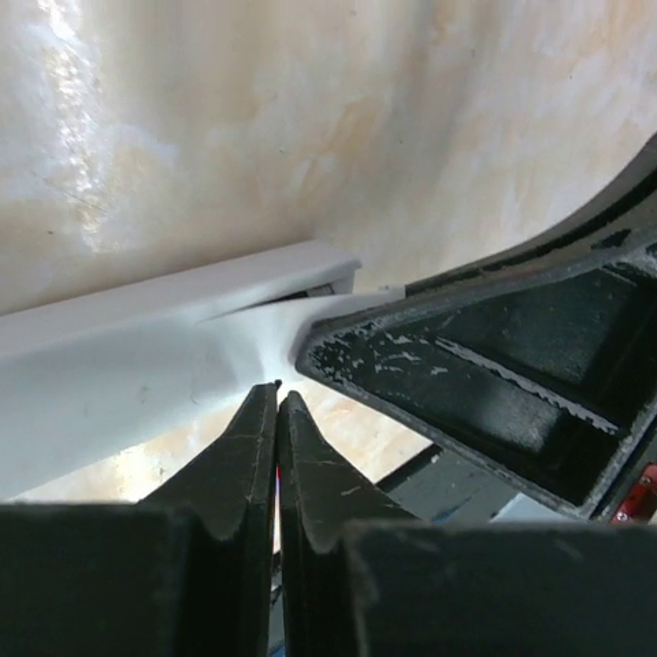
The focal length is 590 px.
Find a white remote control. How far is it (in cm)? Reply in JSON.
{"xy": [26, 397], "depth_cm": 12.1}
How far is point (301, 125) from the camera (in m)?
0.17
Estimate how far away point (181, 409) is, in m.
0.15
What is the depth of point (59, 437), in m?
0.13
